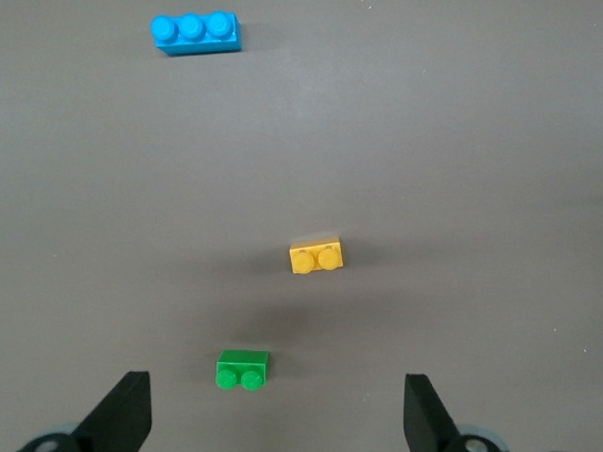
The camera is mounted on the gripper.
How far does the camera sit from the spot at pixel 157,353? Round it. Reply in plain English.
The spot at pixel 157,353 has a depth from the camera of 59 centimeters.

How far does the camera sit from the spot at pixel 576,409? Round it. Reply in plain English.
The spot at pixel 576,409 has a depth from the camera of 59 centimeters.

How far does the camera sit from the spot at pixel 252,305? Round it. Reply in plain English.
The spot at pixel 252,305 has a depth from the camera of 58 centimeters.

How far does the camera sit from the spot at pixel 533,304? Round it. Reply in plain English.
The spot at pixel 533,304 has a depth from the camera of 57 centimeters.

How far does the camera sit from the spot at pixel 26,389? Round it. Reply in plain English.
The spot at pixel 26,389 has a depth from the camera of 60 centimeters.

